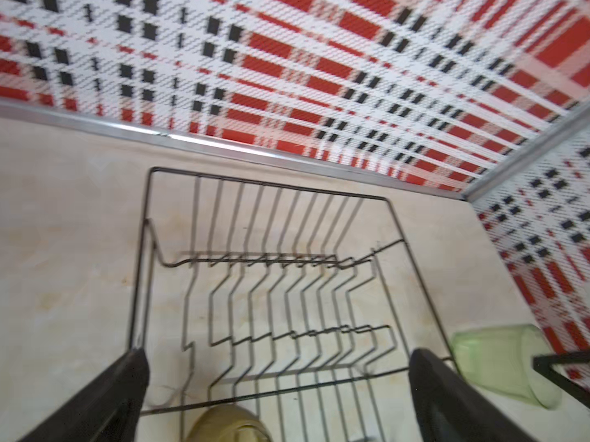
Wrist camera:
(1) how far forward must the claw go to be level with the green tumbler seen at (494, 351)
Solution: 0.164 metres
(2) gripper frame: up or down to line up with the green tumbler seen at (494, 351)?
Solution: Down
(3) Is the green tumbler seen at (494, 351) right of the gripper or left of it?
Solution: Right
